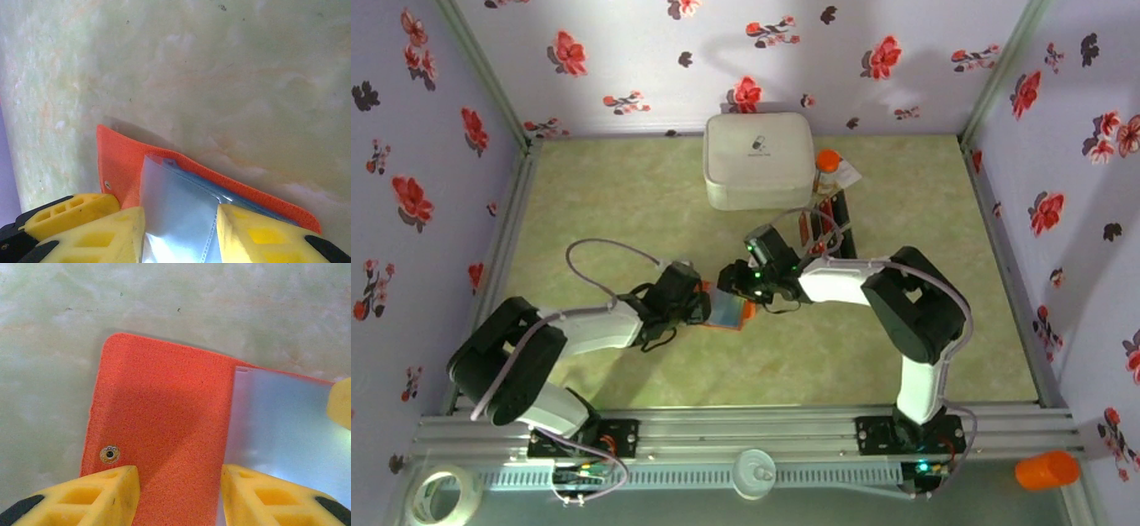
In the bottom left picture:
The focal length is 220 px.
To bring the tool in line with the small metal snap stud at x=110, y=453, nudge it left.
